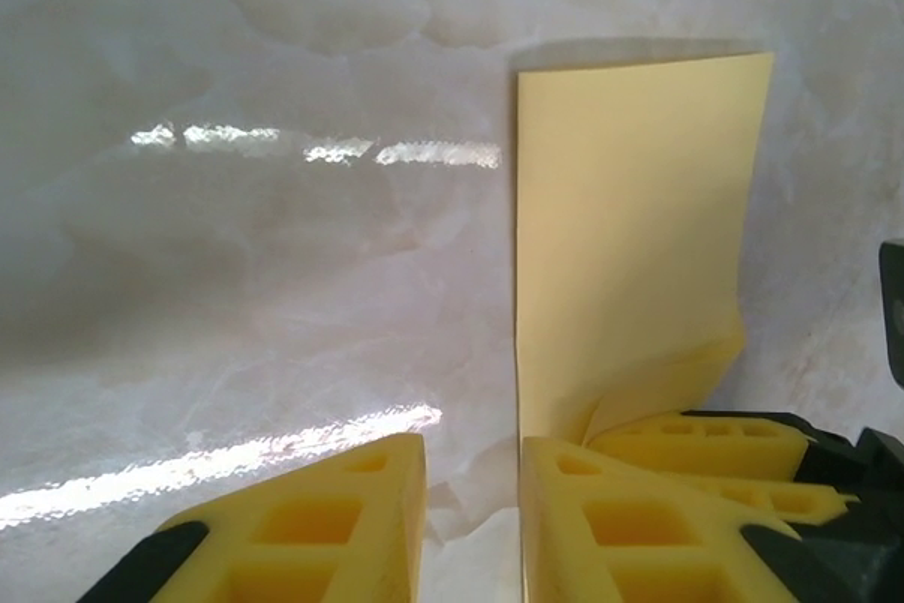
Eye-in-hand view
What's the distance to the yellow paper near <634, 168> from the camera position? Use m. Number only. 0.163
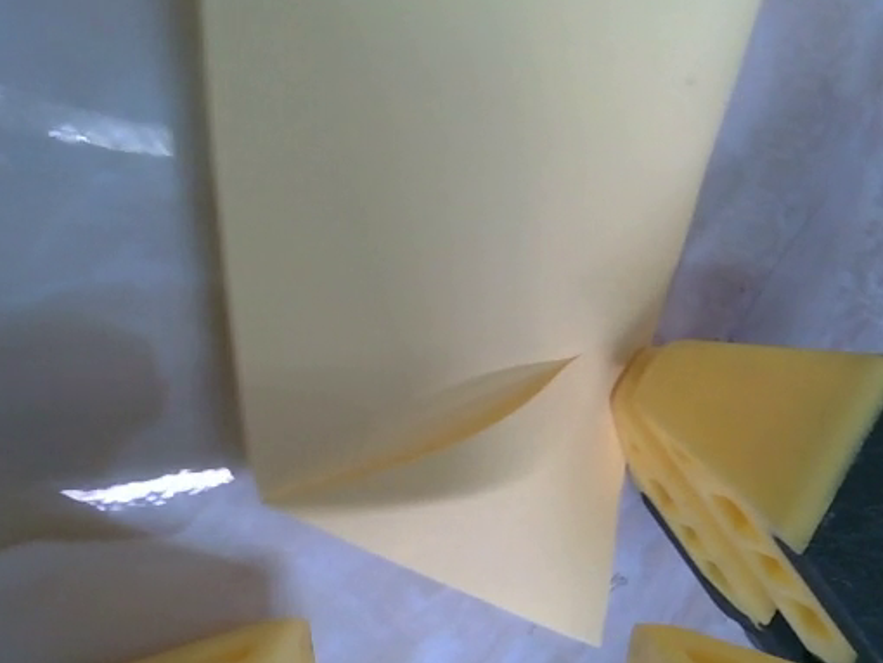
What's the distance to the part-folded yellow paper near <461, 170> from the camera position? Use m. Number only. 0.085
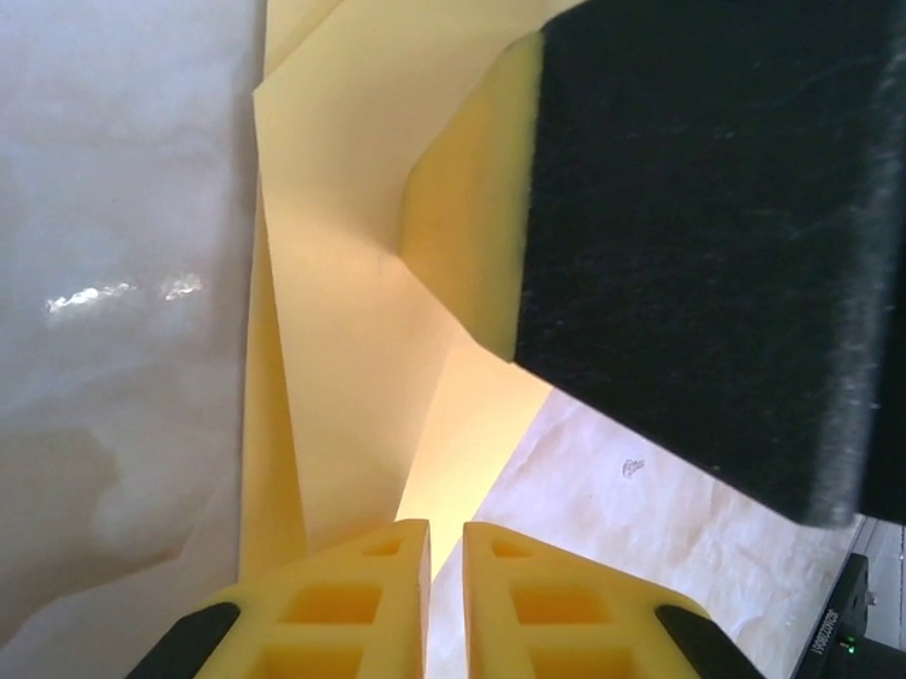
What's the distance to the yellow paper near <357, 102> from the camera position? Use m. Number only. 0.099
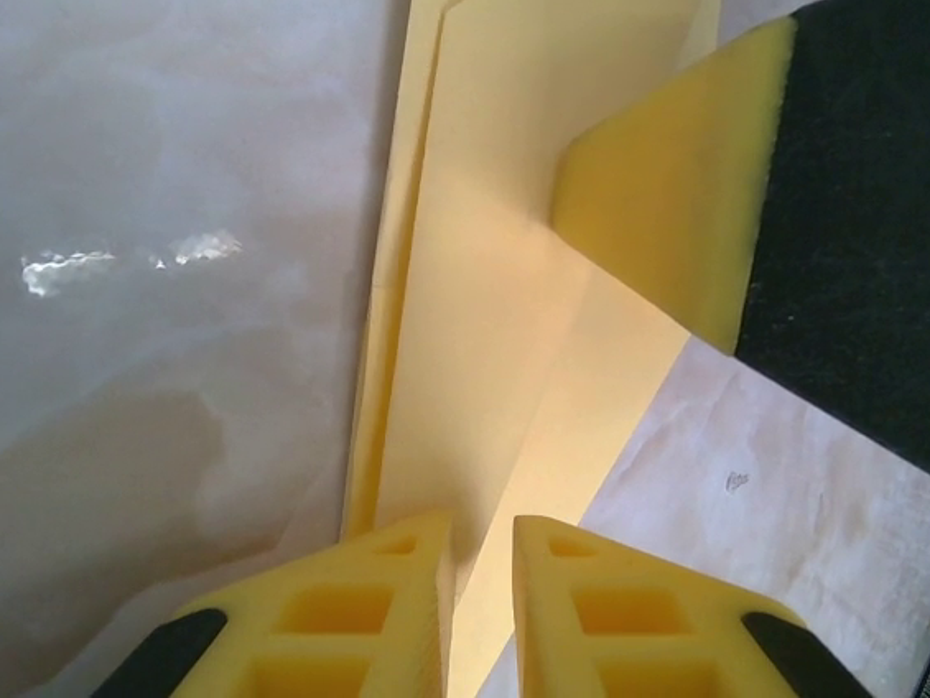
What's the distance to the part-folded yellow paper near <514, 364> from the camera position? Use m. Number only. 0.113
